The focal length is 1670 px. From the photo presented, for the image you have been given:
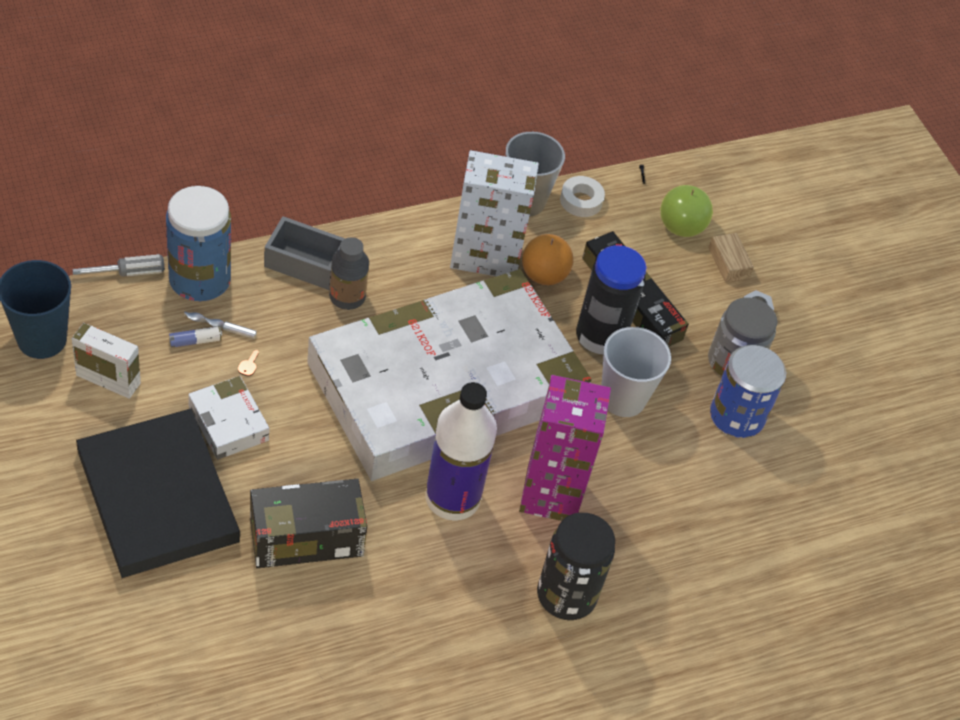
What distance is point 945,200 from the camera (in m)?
2.460

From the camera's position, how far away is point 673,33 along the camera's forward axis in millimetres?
3693

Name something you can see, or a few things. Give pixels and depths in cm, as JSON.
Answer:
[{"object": "box", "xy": [106, 360], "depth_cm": 203.3}]

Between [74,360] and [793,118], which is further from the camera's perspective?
[793,118]

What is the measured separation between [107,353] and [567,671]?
2.200 feet

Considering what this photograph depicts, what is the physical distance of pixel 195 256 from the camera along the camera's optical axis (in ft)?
6.902

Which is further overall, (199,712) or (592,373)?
(592,373)

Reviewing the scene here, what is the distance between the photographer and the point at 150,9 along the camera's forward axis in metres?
3.540

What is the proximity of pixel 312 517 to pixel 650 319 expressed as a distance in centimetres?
55.7

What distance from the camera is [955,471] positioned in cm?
216.5

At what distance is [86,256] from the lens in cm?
312.3

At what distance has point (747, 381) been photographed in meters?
2.073

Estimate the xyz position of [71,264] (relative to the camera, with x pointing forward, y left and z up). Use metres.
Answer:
(3.107, 0.761, 0.178)

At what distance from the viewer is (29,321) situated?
2.019 metres

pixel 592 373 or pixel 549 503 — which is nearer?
pixel 549 503

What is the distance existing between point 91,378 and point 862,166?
1.170m

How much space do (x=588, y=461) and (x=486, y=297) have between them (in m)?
0.330

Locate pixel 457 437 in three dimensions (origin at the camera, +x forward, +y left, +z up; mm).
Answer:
(1903, 26, -88)
